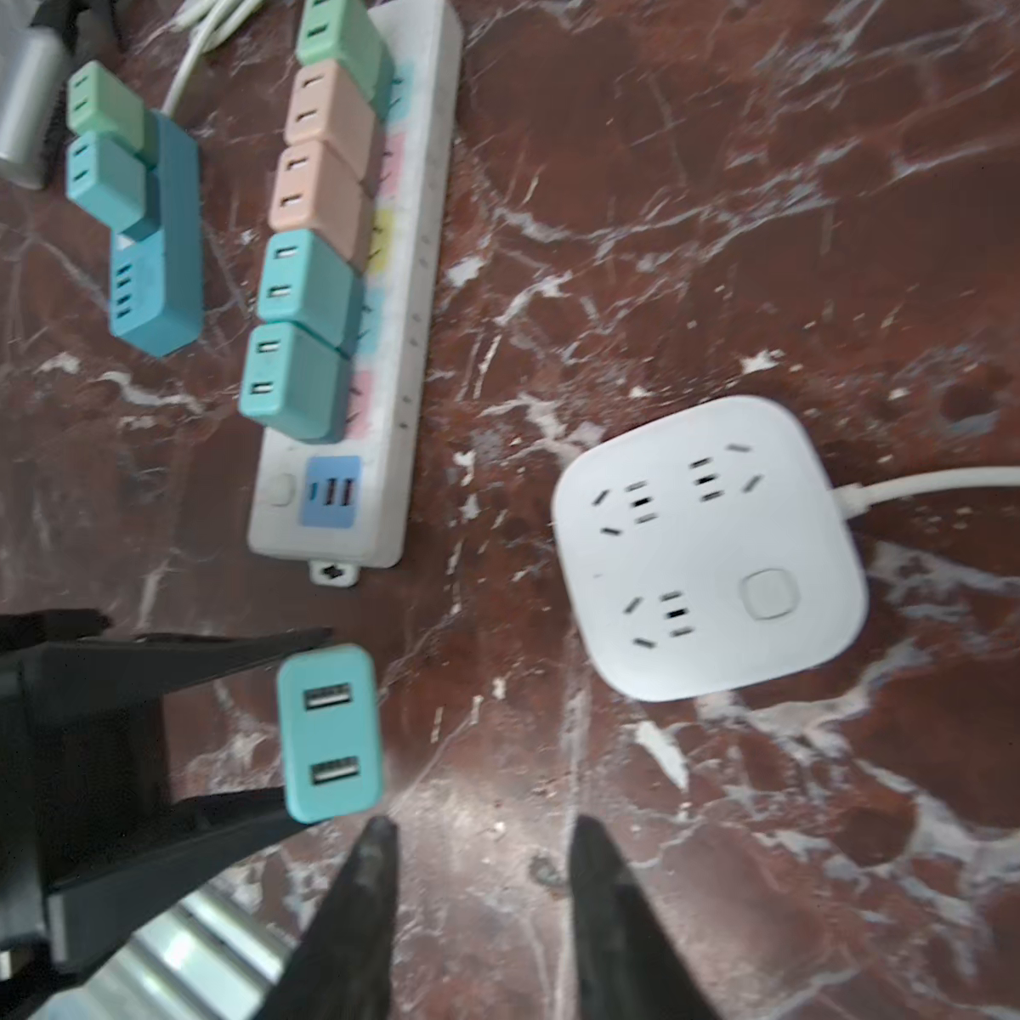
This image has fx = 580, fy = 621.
Which is smaller in the real world: the white rounded-square socket block at x=710, y=561 or the teal charger at x=296, y=373?
the teal charger
Is the width of the teal plug at x=324, y=682 larger than 50 mm? True or false?
false
Is the long power strip at x=330, y=494 closer to the camera than the teal plug at x=324, y=682? Answer closer if so, farther if not.
farther
The white rounded-square socket block at x=710, y=561 stays where it is. Does the teal plug at x=324, y=682 need to be moved left or right to reach it?
right
Compared to the white rounded-square socket block at x=710, y=561, is the long power strip at x=330, y=494 more to the left or to the right in this photo?
left
The teal charger at x=296, y=373 is the goal; which way does the teal plug at x=324, y=682 move relative to the camera: farther or closer?
farther
The teal charger at x=296, y=373: which way does the white rounded-square socket block at x=710, y=561 have to move to get there, right or left?
left
Assuming the teal charger at x=296, y=373 stays put, should the white rounded-square socket block at x=710, y=561 be carried down or up in the picture to reach it?
up
